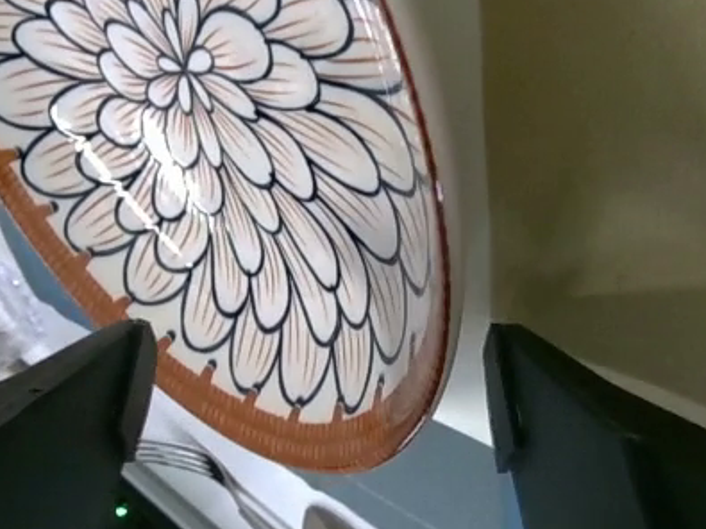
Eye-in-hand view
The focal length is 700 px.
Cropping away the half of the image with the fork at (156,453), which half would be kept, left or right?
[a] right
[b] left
[a]
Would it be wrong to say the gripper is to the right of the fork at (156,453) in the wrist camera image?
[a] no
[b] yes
[a]
